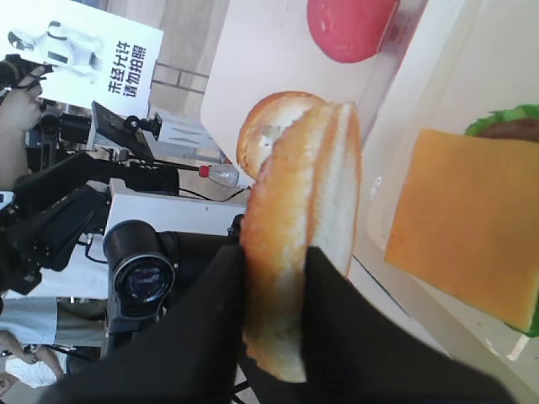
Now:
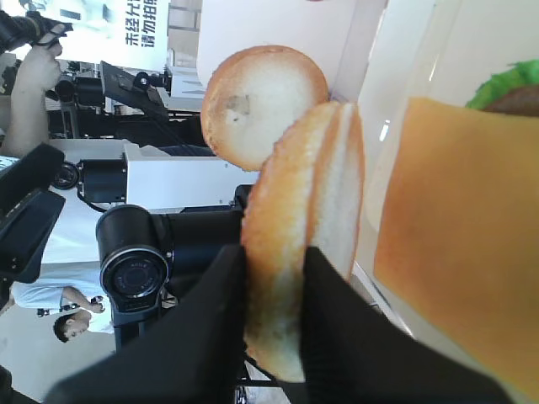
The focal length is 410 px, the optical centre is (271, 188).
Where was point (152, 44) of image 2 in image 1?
[133, 94]
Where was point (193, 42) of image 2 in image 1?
[172, 98]
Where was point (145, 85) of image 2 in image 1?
[134, 127]
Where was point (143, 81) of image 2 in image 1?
[133, 123]
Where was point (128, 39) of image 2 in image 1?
[111, 86]
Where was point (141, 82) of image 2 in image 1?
[131, 124]
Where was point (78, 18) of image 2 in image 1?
[65, 61]
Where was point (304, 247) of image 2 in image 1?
moved
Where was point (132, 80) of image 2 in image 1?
[122, 122]
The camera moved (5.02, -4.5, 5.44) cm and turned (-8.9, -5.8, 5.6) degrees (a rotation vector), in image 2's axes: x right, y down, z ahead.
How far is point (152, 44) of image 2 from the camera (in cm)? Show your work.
Match in image 1: (133, 94)
Lens distortion: small
Without the rotation = (133, 94) rotated by (8.9, 5.8, -5.6) degrees = (161, 40)
Shift in x = 161 - 152 = 9 px, too small to triangulate
Depth by eye ≈ 271.3 cm
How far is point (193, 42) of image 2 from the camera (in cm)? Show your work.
Match in image 1: (172, 98)
Lens distortion: small
Without the rotation = (172, 98) rotated by (8.9, 5.8, -5.6) degrees = (200, 40)
Shift in x = 200 - 193 = 7 px, too small to triangulate
Depth by eye ≈ 290.3 cm
